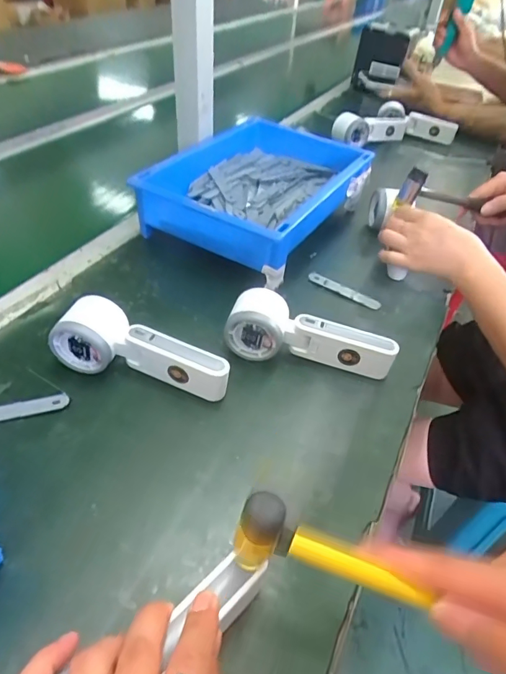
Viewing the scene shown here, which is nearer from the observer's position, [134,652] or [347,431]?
[134,652]

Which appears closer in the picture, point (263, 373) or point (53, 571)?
point (53, 571)

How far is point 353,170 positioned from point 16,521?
0.599 meters

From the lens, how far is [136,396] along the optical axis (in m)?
0.422

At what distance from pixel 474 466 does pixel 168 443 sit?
0.493 metres

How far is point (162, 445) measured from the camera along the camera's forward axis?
1.254 ft

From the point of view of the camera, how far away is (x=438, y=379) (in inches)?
34.26

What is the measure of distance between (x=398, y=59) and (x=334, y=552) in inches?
52.99

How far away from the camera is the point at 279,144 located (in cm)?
74.3

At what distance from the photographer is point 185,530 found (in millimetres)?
344

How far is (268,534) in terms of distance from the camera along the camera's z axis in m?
0.250

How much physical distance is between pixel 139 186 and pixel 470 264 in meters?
0.399

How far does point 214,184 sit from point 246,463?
1.359 ft

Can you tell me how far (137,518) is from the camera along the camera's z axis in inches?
13.43

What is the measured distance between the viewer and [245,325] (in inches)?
17.74

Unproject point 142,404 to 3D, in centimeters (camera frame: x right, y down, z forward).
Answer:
(-10.0, 6.1, 41.5)

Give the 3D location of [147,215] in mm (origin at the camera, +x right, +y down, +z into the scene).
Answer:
(-132, -153, 579)

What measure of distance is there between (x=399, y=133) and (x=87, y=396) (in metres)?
0.946

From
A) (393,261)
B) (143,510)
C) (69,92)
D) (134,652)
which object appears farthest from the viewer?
(69,92)

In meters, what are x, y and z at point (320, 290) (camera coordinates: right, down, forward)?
(0.083, -0.057, 0.571)

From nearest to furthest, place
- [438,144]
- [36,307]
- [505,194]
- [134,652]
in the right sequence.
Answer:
1. [134,652]
2. [36,307]
3. [505,194]
4. [438,144]

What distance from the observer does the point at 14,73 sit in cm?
111.1

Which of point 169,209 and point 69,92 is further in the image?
point 69,92
